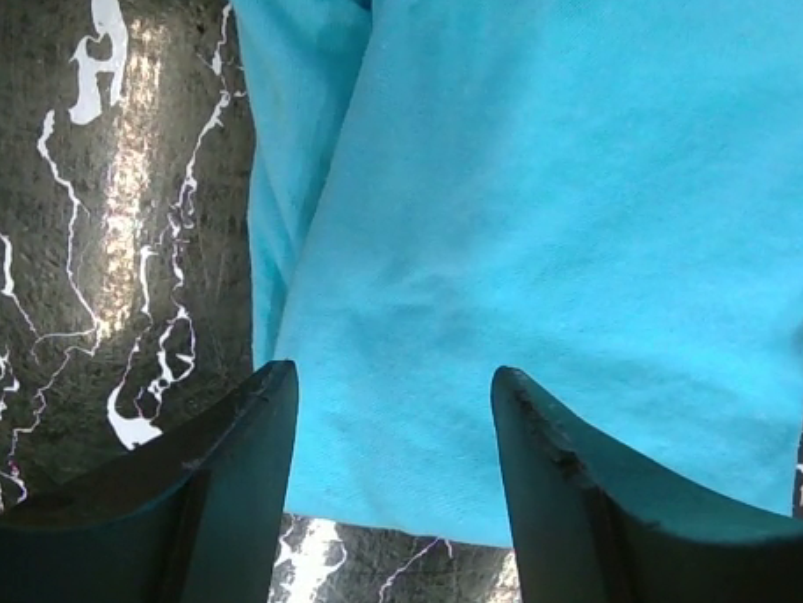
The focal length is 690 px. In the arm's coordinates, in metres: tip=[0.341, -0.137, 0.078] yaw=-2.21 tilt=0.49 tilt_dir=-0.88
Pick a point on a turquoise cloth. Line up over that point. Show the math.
Turquoise cloth: pixel (608, 130)
Where the gripper would land: (378, 312)
Gap right in the picture ~ 0.060 m
Gap up in the picture ~ 0.048 m
Picture right, in the arm's axes = (cos(yaw), sin(yaw)) = (cos(-2.21), sin(-2.21)) = (-0.597, -0.803)
Picture up, in the arm's axes = (-sin(yaw), cos(yaw)) = (0.803, -0.597)
Move = gap right * picture right + gap up * picture up = 0.060 * (-0.597, -0.803) + 0.048 * (0.803, -0.597) = (0.003, -0.077) m
Target = tip + move = (0.341, -0.137) + (0.003, -0.077) = (0.344, -0.214) m
Length of the move = sqrt(0.003**2 + (-0.077)**2) = 0.077 m
Lined up to begin with (within 0.02 m)? 0.077 >= 0.02, so no
